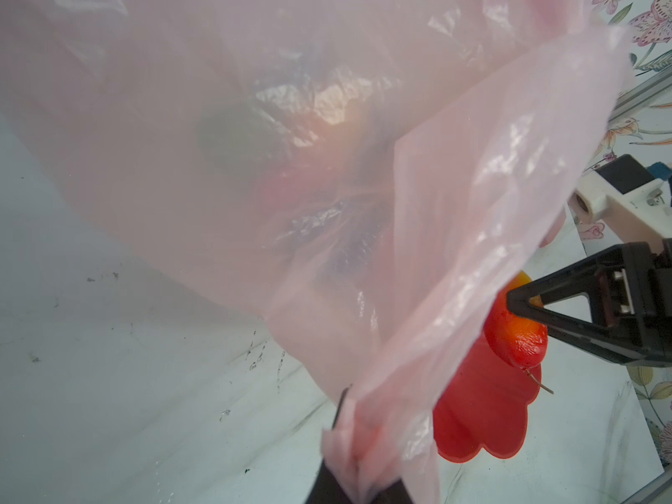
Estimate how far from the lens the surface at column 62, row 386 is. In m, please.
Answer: Looking through the camera, the surface at column 62, row 386 is about 0.188 metres away.
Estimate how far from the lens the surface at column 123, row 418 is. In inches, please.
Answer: The distance between the lens and the surface at column 123, row 418 is 7.7 inches.
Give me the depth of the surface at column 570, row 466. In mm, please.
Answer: Looking through the camera, the surface at column 570, row 466 is about 374 millimetres away.
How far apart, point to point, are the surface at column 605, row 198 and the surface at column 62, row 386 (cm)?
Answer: The actual distance between the surface at column 605, row 198 and the surface at column 62, row 386 is close to 39.0 centimetres.
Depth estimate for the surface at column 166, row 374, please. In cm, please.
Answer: The distance between the lens and the surface at column 166, row 374 is 21.1 centimetres.
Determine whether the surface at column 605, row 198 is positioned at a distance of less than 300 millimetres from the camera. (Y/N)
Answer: Y
